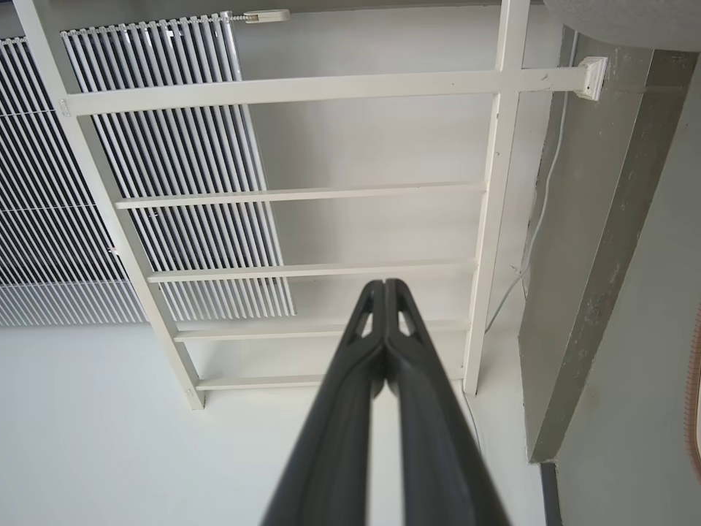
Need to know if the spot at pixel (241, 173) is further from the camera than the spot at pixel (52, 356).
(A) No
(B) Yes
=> (A) No
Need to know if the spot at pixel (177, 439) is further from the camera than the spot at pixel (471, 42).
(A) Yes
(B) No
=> (A) Yes
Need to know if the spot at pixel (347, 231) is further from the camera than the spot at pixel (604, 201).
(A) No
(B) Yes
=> (B) Yes
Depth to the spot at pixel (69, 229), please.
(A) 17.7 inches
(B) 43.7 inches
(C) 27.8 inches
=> (B) 43.7 inches
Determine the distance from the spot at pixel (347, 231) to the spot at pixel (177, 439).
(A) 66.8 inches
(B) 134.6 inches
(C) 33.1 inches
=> (C) 33.1 inches
